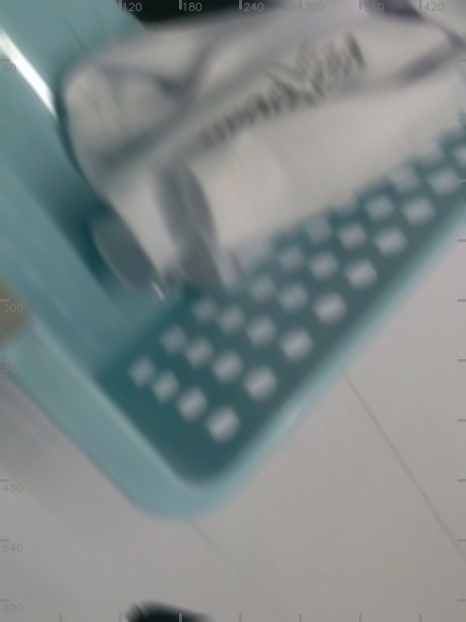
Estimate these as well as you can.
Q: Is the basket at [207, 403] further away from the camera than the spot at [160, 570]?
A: nope
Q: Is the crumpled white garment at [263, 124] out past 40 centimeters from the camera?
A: nope
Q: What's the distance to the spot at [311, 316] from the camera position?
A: It's about 17.5 centimeters away.
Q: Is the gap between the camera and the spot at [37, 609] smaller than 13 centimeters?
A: nope
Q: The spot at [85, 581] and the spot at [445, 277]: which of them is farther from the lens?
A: The farther one is the spot at [445, 277].
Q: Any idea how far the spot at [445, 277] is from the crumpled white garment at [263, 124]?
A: About 16.6 centimeters, straight-line.
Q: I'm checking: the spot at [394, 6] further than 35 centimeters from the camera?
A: nope
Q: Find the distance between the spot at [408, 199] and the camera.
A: Somewhere near 19.5 centimeters.
